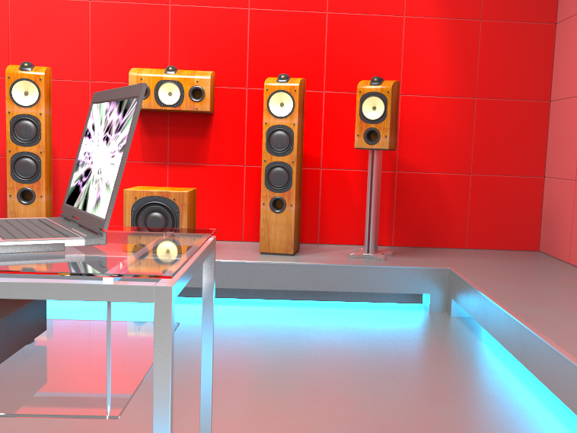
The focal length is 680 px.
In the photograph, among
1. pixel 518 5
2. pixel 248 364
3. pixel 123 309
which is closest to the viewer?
pixel 248 364

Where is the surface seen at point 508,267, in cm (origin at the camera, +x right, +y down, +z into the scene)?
(126, 29, 380)

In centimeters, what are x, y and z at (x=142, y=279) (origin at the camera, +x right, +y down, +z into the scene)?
(-79, 34, 372)

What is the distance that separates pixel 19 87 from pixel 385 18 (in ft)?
7.38

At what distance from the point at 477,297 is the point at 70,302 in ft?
7.08

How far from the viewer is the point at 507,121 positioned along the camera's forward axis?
4.41m

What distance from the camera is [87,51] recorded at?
14.4 ft

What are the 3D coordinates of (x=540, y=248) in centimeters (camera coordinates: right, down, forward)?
(170, 21, 447)

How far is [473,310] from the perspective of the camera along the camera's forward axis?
3.18 metres

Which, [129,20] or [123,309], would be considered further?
[129,20]

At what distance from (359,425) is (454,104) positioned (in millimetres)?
2789

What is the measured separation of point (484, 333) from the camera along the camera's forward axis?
3.30 meters

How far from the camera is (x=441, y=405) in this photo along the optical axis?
7.65ft

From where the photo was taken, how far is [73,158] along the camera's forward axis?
14.6 ft

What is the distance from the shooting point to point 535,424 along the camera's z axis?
7.18ft

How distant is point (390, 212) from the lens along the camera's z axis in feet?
14.7

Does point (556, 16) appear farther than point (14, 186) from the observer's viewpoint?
Yes

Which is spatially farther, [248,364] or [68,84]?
[68,84]

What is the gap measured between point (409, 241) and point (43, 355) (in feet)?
11.4

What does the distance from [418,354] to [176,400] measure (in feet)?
3.70

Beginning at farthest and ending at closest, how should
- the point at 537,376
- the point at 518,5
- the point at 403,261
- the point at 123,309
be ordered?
the point at 518,5 → the point at 403,261 → the point at 123,309 → the point at 537,376

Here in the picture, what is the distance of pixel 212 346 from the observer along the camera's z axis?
1.50 meters

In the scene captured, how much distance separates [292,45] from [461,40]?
1.10 metres
